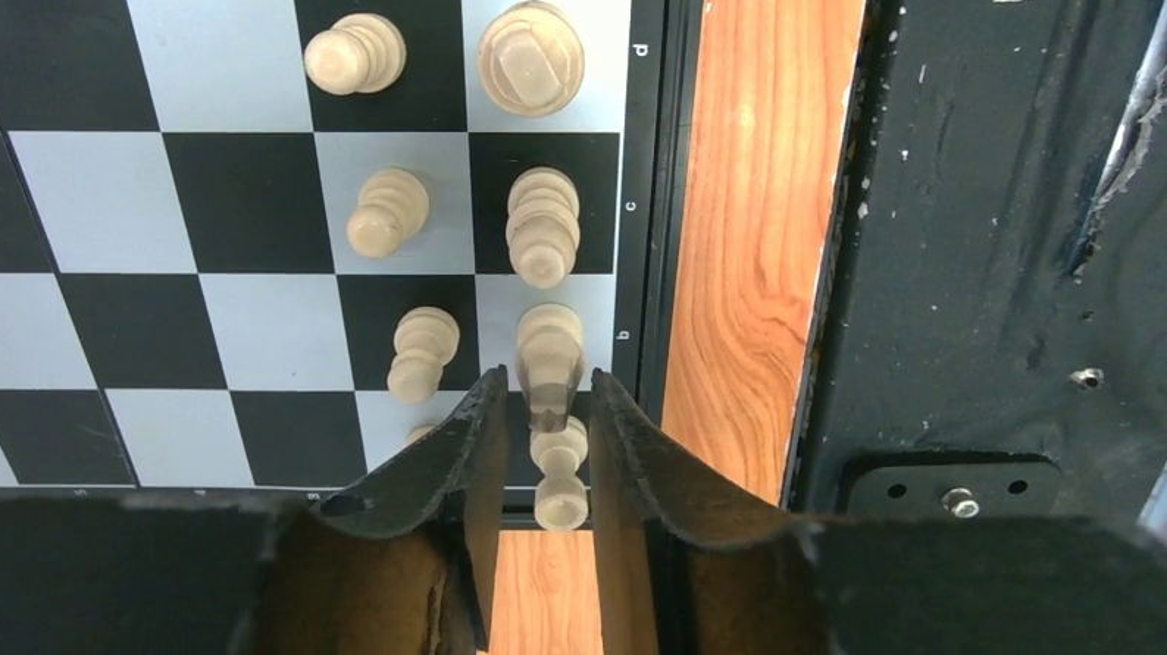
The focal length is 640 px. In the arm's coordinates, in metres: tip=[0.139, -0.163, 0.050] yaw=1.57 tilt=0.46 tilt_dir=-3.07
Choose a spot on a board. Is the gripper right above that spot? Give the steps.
Board: at (160, 316)
Spot straight below the gripper: (549, 382)
Error right in the image ≈ -0.103 m
Error up in the image ≈ 0.005 m
Image right, in the arm's axes = (cos(yaw), sin(yaw)) = (cos(1.57), sin(1.57)) = (0.001, 1.000)
Image up, in the arm's axes = (-sin(yaw), cos(yaw)) = (-1.000, 0.001)
Move = error right * image right + error up * image up = -0.103 * (0.001, 1.000) + 0.005 * (-1.000, 0.001) = (-0.005, -0.103) m
Goal = tip + move = (0.139, -0.163) + (-0.005, -0.103) = (0.134, -0.266) m
Length of the move = sqrt((-0.005)^2 + (-0.103)^2) = 0.103 m
Lined up (within 0.02 m)? 0.103 >= 0.02, so no
